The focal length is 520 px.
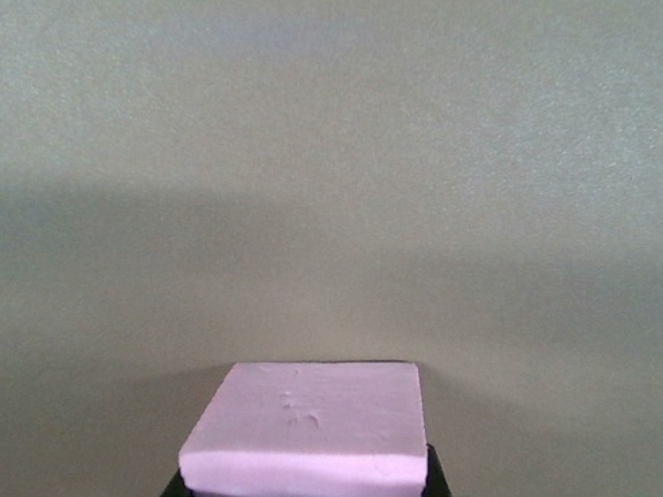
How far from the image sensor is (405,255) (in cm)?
17.7

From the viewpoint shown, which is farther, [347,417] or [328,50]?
[328,50]

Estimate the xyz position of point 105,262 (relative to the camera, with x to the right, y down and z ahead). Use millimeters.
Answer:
(-77, 5, 178)

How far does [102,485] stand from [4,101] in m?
0.138

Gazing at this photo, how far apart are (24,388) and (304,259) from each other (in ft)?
0.362

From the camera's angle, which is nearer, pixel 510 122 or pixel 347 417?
pixel 347 417

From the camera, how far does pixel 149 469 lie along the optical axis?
0.188 metres

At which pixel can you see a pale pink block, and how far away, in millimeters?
(307,456), 121 millimeters

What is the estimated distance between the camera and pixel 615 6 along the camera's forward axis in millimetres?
167

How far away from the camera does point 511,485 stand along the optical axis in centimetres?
18.9

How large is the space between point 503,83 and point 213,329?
0.128 meters

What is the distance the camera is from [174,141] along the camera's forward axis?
17.3cm

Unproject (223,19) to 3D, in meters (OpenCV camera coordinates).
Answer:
(-0.034, -0.072, 0.168)

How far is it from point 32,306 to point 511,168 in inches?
6.69

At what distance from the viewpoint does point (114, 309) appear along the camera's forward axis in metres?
0.180

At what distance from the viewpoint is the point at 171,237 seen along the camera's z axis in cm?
17.7

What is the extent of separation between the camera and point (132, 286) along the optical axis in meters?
0.179
